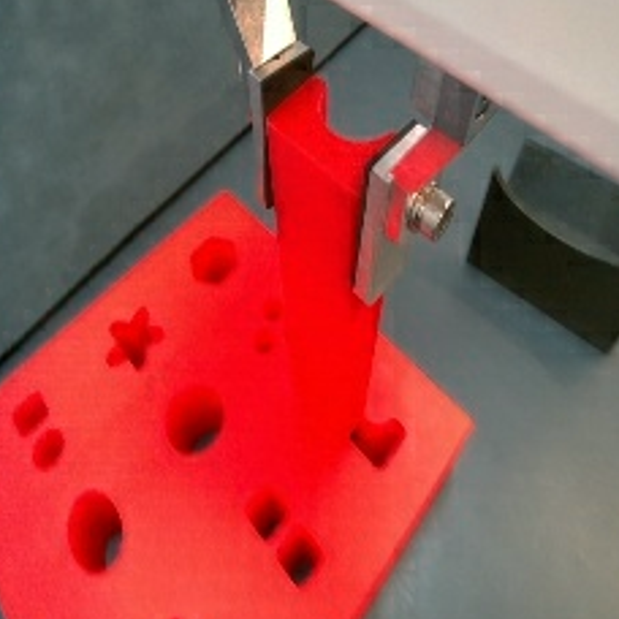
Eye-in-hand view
<question>How much farther from the viewer is the point at (55, 1) than the point at (365, 400)?
(A) 11.9 cm
(B) 6.9 cm</question>
<answer>A</answer>
<question>Depth-wise, the point at (58, 218) or the point at (568, 514): which comes first?
(A) the point at (568, 514)
(B) the point at (58, 218)</question>
<answer>A</answer>
<question>what is distance of the point at (77, 88) to the camera
(A) 74.7 cm
(B) 36.1 cm</question>
<answer>B</answer>
<question>For this image, is the camera closer to the point at (177, 172) or not, when compared with the point at (536, 419)?
(A) No
(B) Yes</question>
<answer>A</answer>
